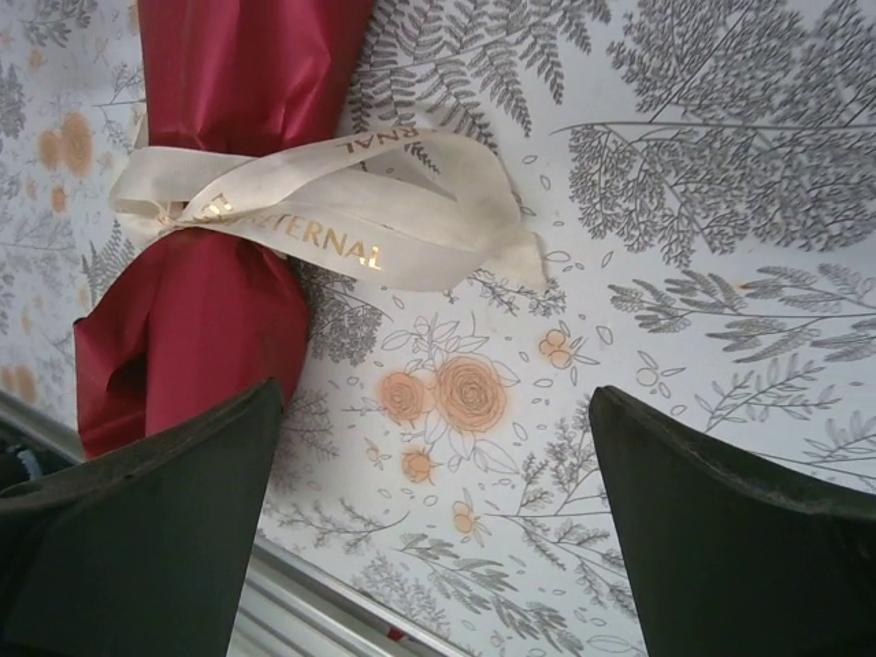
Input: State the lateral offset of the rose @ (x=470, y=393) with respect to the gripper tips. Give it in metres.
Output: 0.016 metres to the right.
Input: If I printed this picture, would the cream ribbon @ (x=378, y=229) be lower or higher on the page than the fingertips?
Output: Higher.
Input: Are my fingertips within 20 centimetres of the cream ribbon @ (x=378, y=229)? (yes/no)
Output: Yes.
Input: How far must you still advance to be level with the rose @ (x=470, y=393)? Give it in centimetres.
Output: ~6.5 centimetres.
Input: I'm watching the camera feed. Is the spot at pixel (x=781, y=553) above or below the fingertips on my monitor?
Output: Below.
